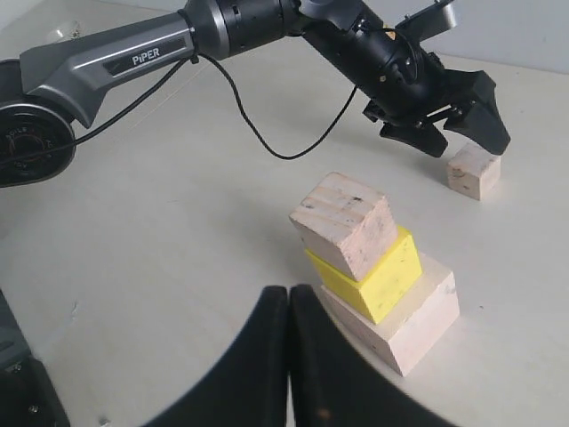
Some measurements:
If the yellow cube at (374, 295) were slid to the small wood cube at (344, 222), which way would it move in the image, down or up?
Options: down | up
up
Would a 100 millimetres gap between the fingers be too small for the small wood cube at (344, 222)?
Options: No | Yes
No
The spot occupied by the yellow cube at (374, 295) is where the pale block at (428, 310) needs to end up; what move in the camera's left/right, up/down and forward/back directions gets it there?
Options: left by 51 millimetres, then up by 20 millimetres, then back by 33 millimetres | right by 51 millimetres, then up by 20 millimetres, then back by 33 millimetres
left by 51 millimetres, then up by 20 millimetres, then back by 33 millimetres
